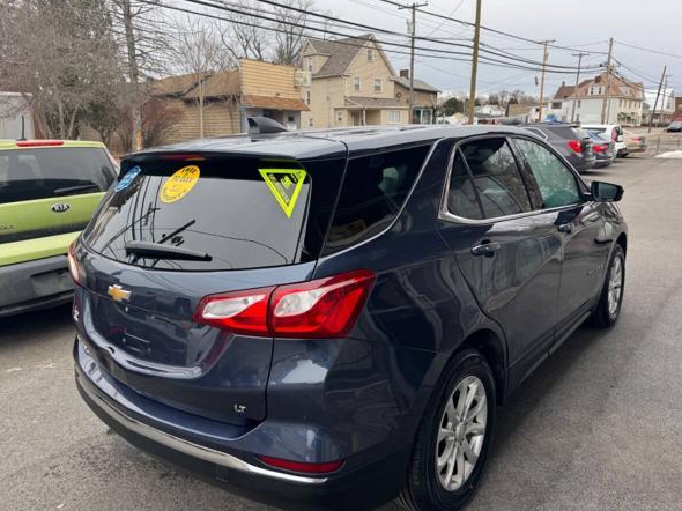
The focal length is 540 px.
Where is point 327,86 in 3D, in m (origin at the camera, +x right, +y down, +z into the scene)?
(-1.07, -13.73, 43.72)

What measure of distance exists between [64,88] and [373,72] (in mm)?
33509

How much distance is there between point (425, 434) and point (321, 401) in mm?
571

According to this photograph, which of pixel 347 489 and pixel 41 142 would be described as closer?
pixel 347 489

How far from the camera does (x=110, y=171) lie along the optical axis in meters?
5.30

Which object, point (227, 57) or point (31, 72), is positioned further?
point (227, 57)

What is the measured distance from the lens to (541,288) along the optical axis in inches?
122

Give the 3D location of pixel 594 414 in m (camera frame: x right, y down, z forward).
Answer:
(1.57, 0.98, 3.33)

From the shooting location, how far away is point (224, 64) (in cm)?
3155

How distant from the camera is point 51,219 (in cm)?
465

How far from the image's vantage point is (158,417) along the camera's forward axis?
2123mm

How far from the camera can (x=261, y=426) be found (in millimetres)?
1894

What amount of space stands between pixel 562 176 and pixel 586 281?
78 cm

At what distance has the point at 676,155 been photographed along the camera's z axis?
2716cm

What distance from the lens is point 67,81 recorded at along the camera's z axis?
16353 mm

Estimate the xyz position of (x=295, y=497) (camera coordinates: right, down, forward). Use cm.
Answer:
(-16, 83, 187)

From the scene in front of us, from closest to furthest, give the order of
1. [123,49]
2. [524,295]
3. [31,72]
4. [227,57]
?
[524,295], [31,72], [123,49], [227,57]

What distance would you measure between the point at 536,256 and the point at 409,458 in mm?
1468

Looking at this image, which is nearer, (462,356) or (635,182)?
(462,356)

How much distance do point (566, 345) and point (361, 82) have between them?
42.9 meters

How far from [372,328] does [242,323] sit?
458 mm

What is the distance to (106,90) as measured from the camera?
17467 millimetres

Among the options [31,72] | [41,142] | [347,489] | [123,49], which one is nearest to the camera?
[347,489]
